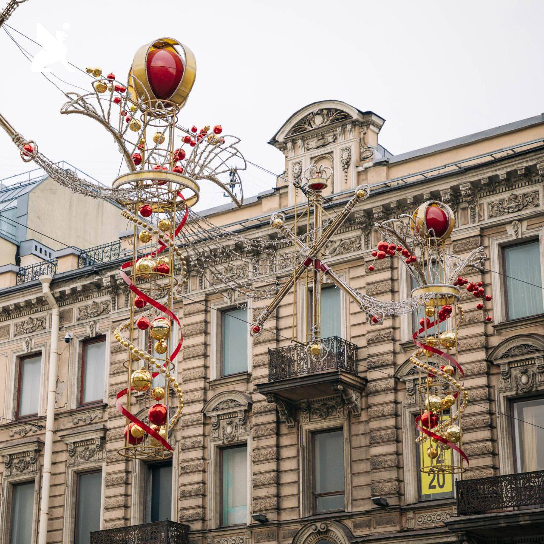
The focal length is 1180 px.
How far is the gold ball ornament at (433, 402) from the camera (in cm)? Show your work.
Opposite edges: (424, 404), (443, 404)
True size ≈ 29.0 cm
Size in the image = 443 − 424 = 19 px
Depth = focal length × true size / size in the image = 1180 × 29.0 / 19 = 1801.1 cm
